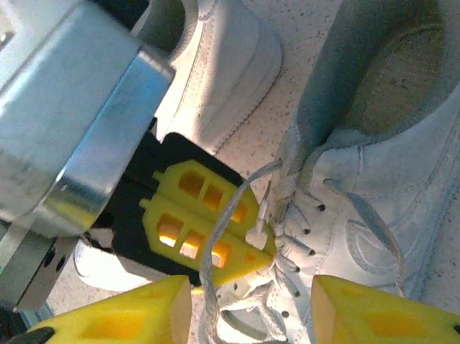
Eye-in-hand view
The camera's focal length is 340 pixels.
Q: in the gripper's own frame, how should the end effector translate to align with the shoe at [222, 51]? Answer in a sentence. Jog 1.8 cm to the left and 4.2 cm up.
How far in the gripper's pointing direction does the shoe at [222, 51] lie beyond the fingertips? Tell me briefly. Looks like 17.7 cm.
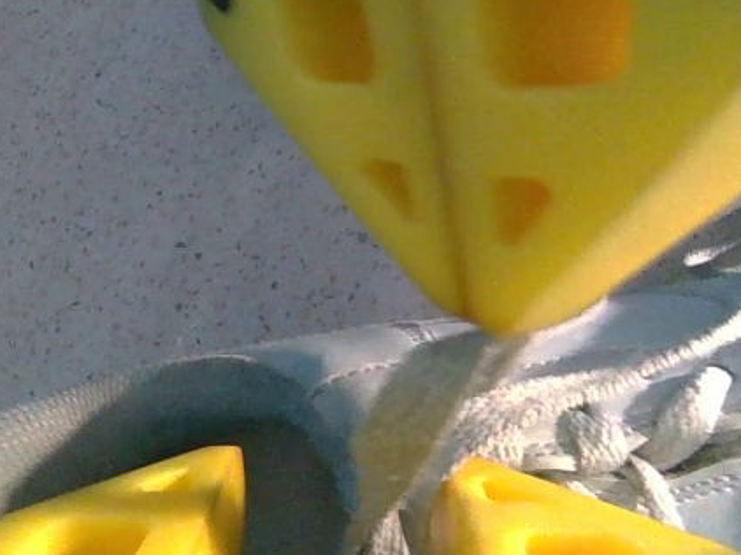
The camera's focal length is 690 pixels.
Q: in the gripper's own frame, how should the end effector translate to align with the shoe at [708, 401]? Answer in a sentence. Jog 5.7 cm to the right and 0.3 cm up.
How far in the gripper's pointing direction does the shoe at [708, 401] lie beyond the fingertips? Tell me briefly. Looks like 1.6 cm.
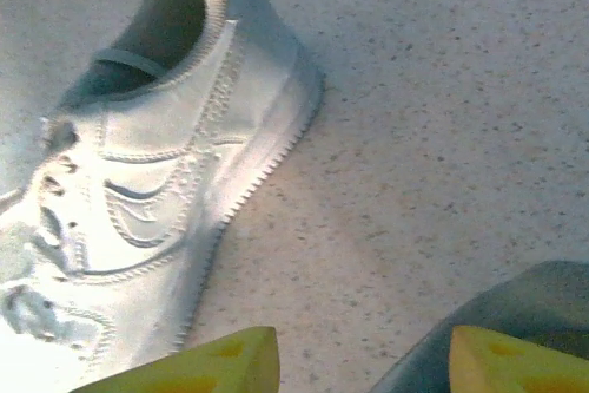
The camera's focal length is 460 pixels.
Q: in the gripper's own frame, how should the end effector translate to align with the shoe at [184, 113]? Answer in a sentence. Jog 8.1 cm to the left and 0.5 cm up.
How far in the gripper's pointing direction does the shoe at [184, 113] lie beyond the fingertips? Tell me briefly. Looks like 13.4 cm.
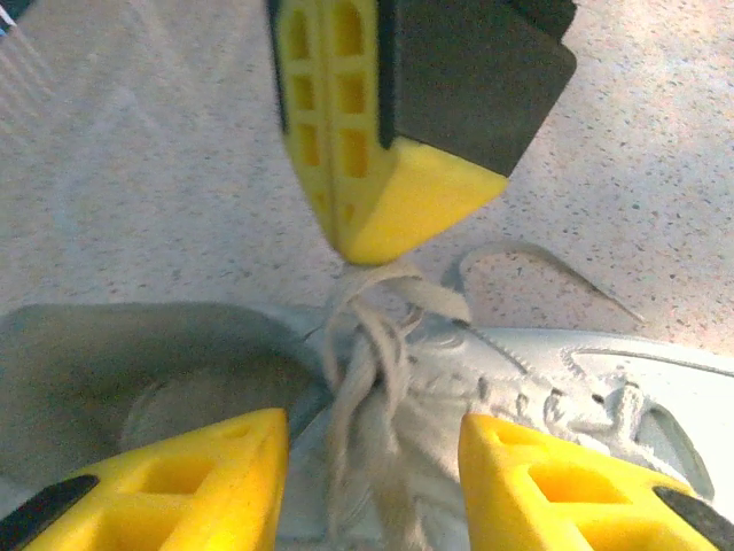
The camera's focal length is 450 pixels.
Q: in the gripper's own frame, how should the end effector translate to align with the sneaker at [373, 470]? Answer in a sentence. Jog 0.0 cm to the right and 1.0 cm down.
